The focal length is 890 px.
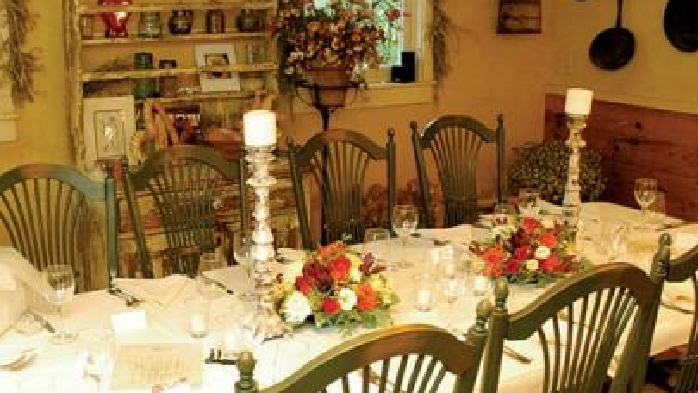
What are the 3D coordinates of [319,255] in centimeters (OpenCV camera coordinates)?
(-7, 15, 226)

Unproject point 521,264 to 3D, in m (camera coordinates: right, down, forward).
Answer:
(0.49, 0.19, 2.56)

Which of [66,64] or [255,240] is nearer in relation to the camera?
[255,240]

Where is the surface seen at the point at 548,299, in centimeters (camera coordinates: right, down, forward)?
(38, 19, 171)

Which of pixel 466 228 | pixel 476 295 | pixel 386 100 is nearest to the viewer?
pixel 476 295

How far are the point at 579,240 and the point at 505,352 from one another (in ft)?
3.24

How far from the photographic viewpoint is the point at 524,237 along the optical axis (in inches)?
102

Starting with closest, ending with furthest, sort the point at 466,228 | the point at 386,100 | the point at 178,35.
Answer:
the point at 466,228 → the point at 178,35 → the point at 386,100

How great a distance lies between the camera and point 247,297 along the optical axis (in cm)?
237

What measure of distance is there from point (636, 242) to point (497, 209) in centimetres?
51

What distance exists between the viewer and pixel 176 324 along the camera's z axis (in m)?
2.26

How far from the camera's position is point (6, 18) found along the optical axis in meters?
3.48

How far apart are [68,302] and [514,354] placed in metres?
1.18

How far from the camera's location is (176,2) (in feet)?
12.7

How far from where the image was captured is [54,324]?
2.24 metres

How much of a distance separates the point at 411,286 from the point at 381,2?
238 centimetres

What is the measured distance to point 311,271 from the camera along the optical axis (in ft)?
7.34

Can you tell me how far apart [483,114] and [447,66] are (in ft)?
1.37

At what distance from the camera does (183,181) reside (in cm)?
302

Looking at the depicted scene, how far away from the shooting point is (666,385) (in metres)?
2.66

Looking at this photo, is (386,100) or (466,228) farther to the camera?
(386,100)

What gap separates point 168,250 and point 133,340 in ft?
2.72
